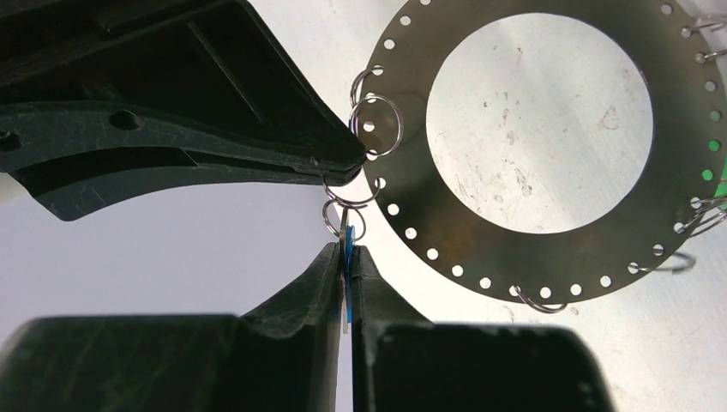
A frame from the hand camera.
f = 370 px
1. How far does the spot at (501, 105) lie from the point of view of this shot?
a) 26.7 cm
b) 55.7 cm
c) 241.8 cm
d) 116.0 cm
a
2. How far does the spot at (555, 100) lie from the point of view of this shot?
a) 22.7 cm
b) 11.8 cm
a
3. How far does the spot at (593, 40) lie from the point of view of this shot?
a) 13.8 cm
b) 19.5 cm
b
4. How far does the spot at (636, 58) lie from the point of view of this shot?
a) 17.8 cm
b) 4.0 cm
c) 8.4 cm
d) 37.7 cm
a
